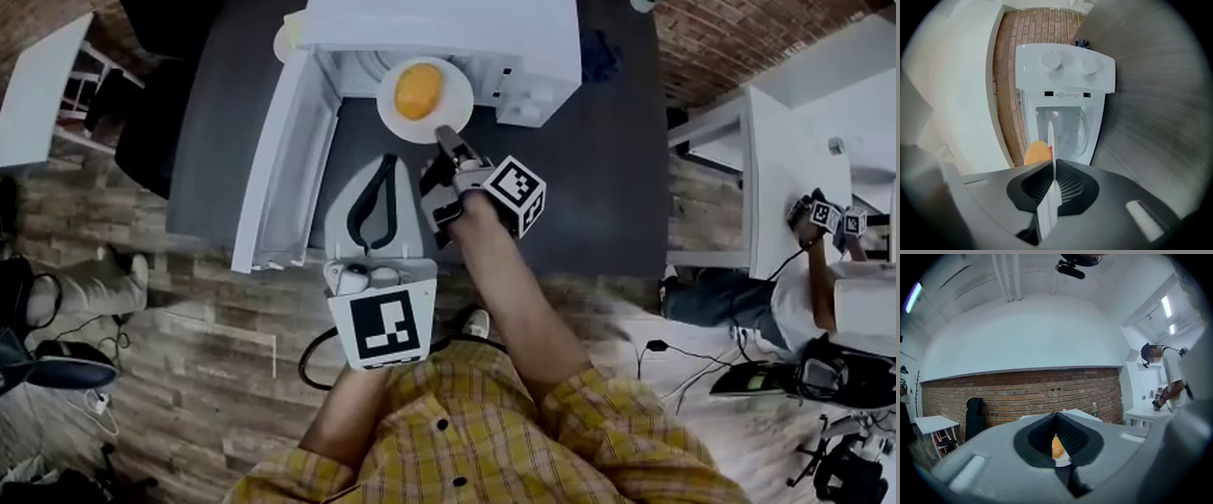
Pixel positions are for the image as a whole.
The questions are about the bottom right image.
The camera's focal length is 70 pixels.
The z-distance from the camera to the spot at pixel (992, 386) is 0.69 m.
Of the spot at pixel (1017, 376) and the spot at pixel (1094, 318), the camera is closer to the spot at pixel (1017, 376).
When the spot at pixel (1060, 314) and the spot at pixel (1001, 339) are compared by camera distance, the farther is the spot at pixel (1060, 314).
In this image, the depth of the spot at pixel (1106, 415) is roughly 0.84 m.
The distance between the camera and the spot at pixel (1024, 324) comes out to 0.78 m.
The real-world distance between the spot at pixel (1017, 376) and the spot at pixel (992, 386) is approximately 0.33 m.
